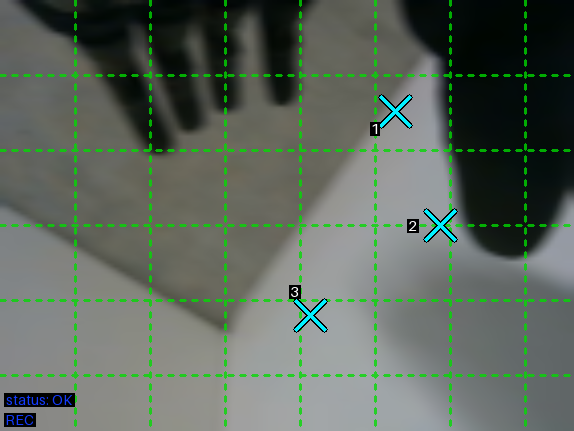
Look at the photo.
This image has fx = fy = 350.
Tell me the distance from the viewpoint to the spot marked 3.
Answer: Around 17 in.
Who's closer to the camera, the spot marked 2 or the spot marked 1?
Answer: It looks like the spot marked 2 is nearer.
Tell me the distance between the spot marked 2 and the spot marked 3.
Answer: About 7 in.
